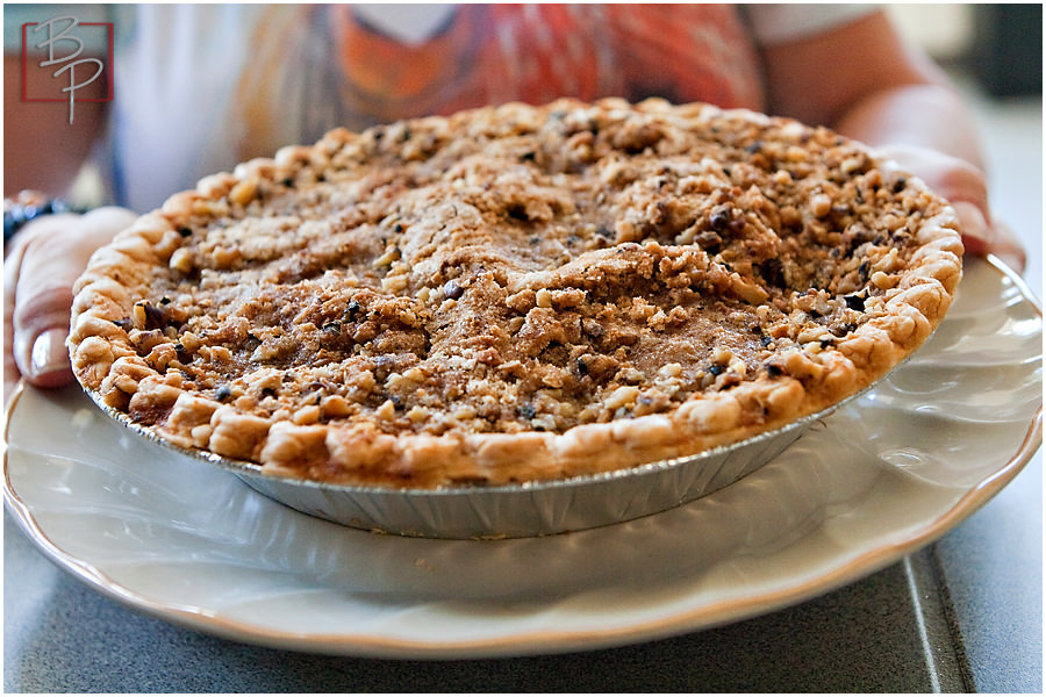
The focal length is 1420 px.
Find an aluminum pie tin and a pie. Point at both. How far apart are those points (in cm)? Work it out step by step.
Aluminum pie tin: pixel (510, 501), depth ≈ 35.4 cm
Pie: pixel (516, 294), depth ≈ 38.3 cm
Offset in the image plane ≈ 5.3 cm
Depth offset = 38.3 − 35.4 = 2.9 cm
Distance = √(offset in the image plane² + depth offset²) = √(5.3² + 2.9²) = 6.0 cm
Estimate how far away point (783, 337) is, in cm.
37.9
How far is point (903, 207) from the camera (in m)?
0.419
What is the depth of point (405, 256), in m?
0.409
